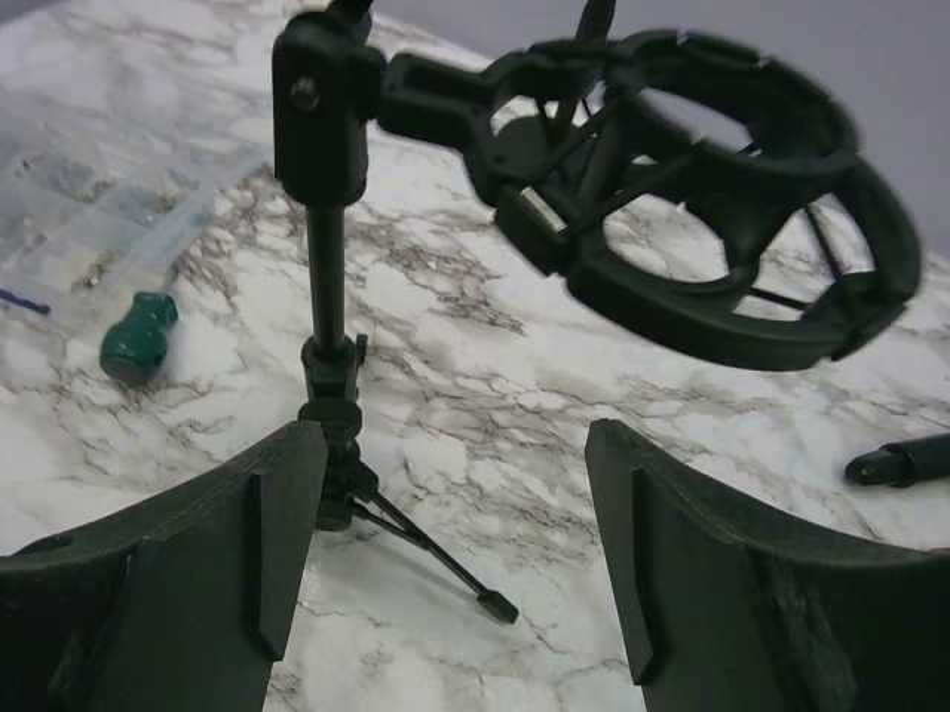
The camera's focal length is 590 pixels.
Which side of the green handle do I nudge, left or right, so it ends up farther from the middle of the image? right
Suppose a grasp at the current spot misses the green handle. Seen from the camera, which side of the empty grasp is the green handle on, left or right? left
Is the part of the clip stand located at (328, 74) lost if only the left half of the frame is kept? no
